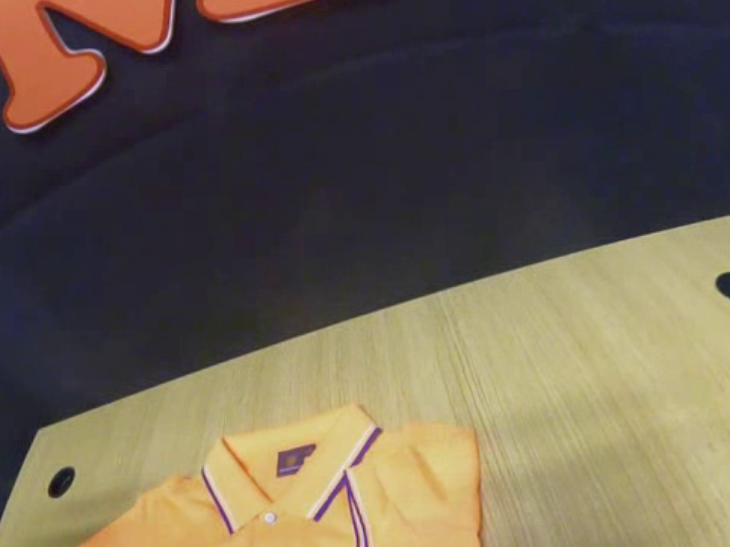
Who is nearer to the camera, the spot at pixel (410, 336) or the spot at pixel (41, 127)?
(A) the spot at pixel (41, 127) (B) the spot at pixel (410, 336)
A

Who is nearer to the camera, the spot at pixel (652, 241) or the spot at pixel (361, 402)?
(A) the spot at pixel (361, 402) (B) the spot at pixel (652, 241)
A

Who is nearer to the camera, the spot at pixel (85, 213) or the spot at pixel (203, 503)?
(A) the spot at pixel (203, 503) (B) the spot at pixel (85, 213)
A

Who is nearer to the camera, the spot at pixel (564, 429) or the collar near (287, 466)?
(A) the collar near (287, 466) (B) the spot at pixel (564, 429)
B

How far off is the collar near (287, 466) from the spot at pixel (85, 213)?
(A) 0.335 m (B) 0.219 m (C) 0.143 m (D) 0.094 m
A

